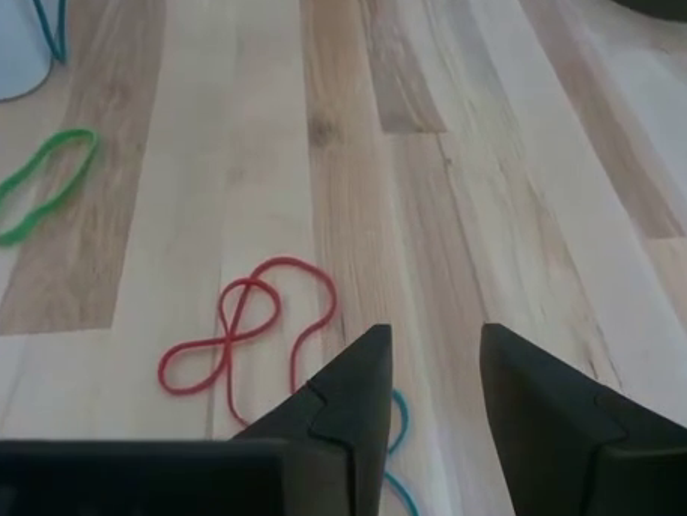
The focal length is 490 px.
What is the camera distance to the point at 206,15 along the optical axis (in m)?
0.347

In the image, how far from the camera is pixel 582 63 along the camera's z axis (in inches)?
13.36

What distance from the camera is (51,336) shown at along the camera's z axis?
21.3 cm

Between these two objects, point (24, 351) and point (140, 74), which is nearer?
point (24, 351)

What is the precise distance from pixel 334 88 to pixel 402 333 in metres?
0.172

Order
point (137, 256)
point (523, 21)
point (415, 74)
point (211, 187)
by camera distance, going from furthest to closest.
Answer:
point (523, 21) > point (415, 74) > point (211, 187) > point (137, 256)

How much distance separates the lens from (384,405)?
84 mm

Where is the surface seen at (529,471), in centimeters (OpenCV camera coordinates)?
(3.0, 3.4, 7.6)

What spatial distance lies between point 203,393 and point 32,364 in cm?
6.9

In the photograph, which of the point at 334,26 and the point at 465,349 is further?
the point at 334,26

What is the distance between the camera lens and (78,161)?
267 millimetres

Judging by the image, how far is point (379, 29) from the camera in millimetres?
349

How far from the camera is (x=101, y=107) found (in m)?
0.291

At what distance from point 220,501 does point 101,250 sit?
0.739 feet

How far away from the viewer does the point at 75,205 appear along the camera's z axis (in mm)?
252

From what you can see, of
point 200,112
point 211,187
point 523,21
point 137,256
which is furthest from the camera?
point 523,21

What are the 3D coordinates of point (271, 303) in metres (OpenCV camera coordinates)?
(-0.032, 0.020, 0.224)

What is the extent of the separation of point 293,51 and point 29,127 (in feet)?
0.523

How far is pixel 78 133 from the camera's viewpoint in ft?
0.911

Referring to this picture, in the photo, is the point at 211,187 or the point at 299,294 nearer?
the point at 299,294

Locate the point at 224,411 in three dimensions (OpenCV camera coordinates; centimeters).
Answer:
(-4.6, 6.0, 19.7)

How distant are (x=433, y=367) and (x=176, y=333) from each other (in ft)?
0.364

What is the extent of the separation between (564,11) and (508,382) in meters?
0.398
